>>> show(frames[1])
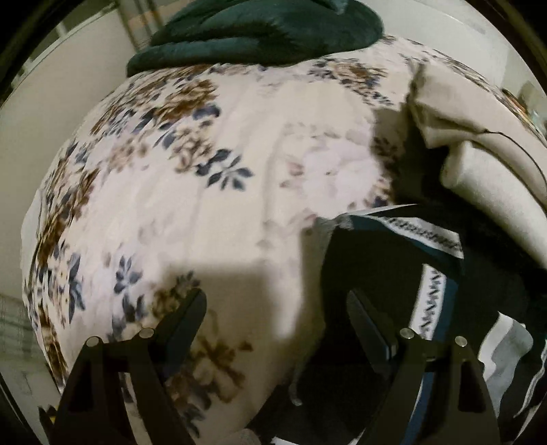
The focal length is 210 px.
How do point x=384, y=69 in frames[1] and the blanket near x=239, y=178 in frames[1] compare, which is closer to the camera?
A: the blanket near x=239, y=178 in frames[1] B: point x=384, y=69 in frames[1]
A: the blanket near x=239, y=178 in frames[1]
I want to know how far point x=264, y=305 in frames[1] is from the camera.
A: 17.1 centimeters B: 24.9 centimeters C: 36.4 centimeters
A: 17.1 centimeters
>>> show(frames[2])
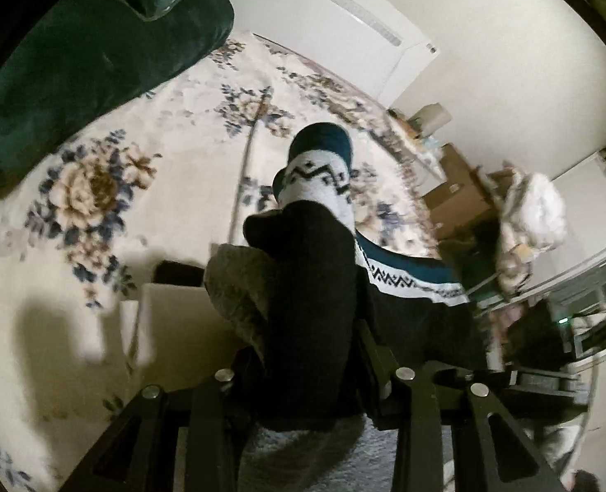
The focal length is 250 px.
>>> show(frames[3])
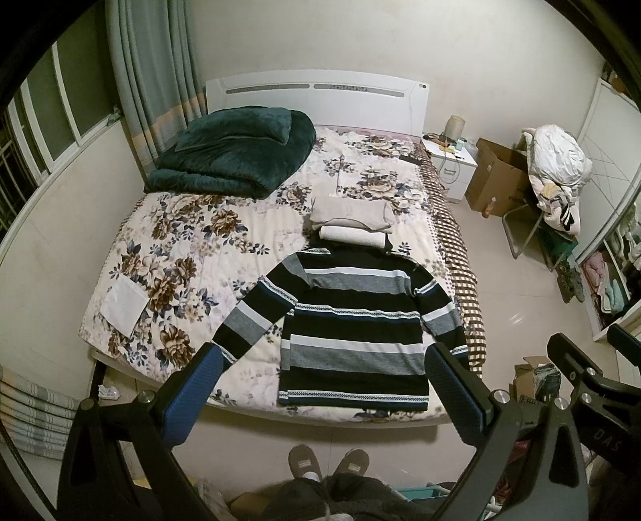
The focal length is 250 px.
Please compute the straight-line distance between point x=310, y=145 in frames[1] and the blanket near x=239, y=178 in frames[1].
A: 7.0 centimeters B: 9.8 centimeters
B: 9.8 centimeters
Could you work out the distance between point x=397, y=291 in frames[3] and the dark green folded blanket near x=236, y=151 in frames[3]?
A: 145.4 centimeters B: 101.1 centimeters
B: 101.1 centimeters
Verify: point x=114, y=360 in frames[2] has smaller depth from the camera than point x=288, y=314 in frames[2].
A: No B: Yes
A: No
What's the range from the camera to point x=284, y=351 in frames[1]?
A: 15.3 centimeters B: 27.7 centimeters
A: 15.3 centimeters
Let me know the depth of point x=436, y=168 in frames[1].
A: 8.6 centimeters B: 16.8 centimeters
B: 16.8 centimeters
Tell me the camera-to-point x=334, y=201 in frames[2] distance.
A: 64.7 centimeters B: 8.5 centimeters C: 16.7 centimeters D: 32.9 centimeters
B: 8.5 centimeters
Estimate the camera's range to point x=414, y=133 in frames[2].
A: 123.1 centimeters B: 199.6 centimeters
A: 123.1 centimeters
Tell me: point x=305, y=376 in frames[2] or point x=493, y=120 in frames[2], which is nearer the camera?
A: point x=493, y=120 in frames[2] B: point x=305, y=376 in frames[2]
B: point x=305, y=376 in frames[2]
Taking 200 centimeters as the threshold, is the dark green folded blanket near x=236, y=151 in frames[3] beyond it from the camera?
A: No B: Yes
A: No
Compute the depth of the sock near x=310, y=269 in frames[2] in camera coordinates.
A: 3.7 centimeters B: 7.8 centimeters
B: 7.8 centimeters
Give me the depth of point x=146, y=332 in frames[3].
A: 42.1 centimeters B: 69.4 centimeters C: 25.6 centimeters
B: 69.4 centimeters
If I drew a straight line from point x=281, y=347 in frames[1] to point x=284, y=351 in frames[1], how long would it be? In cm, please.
0.4 centimeters
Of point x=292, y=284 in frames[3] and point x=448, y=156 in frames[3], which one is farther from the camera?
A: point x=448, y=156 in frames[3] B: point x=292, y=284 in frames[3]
A: point x=448, y=156 in frames[3]
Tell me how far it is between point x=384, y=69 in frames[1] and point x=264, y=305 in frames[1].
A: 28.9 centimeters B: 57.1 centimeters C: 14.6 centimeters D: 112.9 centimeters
B: 57.1 centimeters
